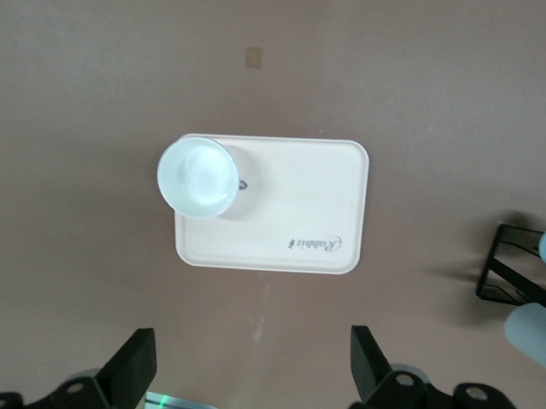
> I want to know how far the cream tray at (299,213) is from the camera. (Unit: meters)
0.542 m
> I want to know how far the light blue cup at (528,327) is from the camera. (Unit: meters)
0.452 m
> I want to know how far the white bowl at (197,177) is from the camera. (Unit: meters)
0.519 m
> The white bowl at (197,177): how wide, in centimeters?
12.4 cm
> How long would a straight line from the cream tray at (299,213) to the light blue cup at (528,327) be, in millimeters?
359 mm
